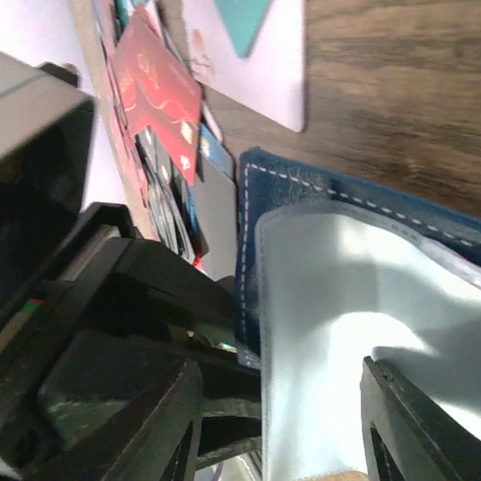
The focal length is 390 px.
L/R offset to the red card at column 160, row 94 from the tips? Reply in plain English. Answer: Taken left-right from the claw, the red card at column 160, row 94 is located 64 mm to the left.
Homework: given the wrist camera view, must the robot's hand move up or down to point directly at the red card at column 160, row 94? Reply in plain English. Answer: For the jaws to point directly at the red card at column 160, row 94, the camera frame direction is up.
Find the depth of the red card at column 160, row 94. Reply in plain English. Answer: The distance from the camera to the red card at column 160, row 94 is 205 mm.
